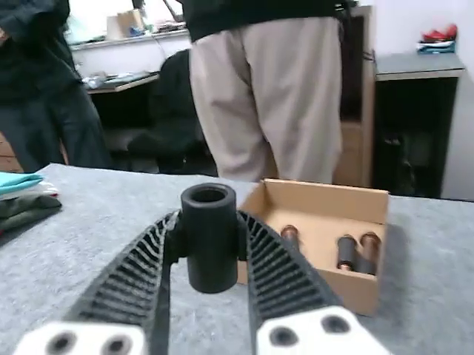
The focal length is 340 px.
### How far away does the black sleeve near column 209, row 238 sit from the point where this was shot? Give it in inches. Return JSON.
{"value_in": 4.8}

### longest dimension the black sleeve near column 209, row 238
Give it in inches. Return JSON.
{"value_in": 1.7}

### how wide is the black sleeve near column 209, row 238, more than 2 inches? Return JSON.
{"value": false}

